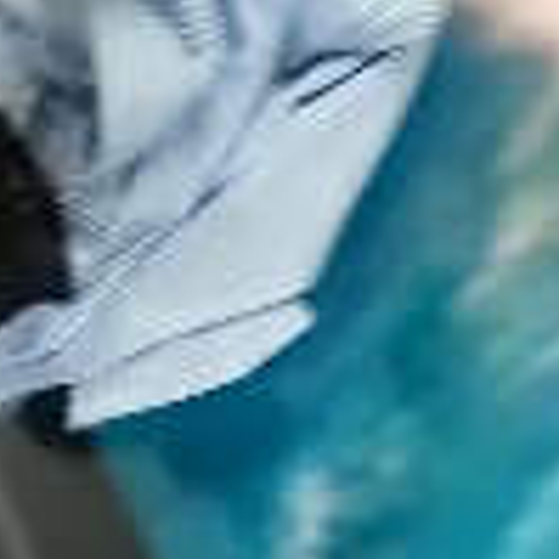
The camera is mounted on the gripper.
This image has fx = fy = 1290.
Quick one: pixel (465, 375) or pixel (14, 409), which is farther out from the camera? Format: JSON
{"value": "pixel (14, 409)"}

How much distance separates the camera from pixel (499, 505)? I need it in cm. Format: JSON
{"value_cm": 43.5}

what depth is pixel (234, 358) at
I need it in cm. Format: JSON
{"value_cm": 50.9}

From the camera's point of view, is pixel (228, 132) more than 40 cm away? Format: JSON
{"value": true}

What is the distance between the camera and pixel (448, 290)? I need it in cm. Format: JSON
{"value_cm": 48.9}

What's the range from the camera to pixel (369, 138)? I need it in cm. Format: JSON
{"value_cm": 50.7}

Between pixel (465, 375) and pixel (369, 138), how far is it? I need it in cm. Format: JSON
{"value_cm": 10.2}

